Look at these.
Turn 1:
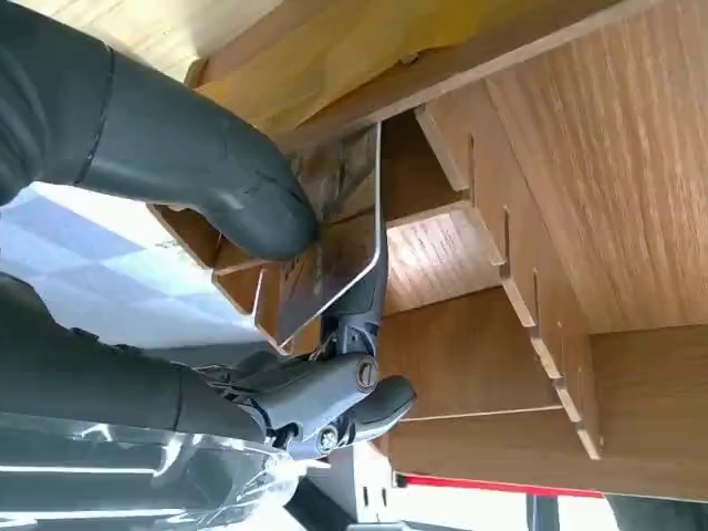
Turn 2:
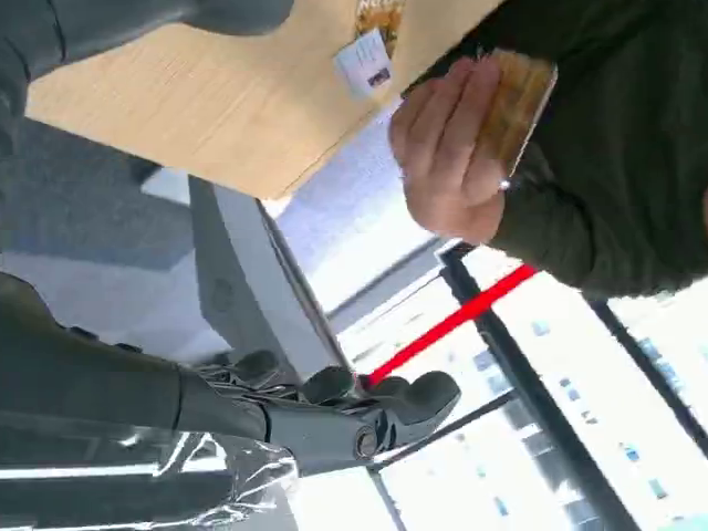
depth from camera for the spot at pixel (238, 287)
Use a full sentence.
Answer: In this image, the depth of the spot at pixel (238, 287) is roughly 124.2cm.
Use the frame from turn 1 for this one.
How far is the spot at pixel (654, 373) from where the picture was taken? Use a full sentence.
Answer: Relative to the camera, the spot at pixel (654, 373) sits at a depth of 20.8cm.
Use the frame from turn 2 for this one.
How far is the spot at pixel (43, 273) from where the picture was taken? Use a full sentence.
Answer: The spot at pixel (43, 273) has a depth from the camera of 159.2cm.
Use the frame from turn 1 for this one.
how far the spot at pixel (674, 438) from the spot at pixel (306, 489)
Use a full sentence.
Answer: The vector from the spot at pixel (674, 438) to the spot at pixel (306, 489) has a length of 113.4cm.
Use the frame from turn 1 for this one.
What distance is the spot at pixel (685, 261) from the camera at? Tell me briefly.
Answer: The spot at pixel (685, 261) is at a depth of 18.4cm.
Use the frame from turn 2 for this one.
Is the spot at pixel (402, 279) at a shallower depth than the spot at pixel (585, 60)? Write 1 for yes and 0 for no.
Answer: 0
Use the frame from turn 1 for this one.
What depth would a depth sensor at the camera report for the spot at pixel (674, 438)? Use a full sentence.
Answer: The distance from the camera to the spot at pixel (674, 438) is 19.5cm.
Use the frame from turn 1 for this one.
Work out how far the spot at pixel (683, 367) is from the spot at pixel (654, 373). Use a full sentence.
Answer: The vector from the spot at pixel (683, 367) to the spot at pixel (654, 373) has a length of 1.1cm.
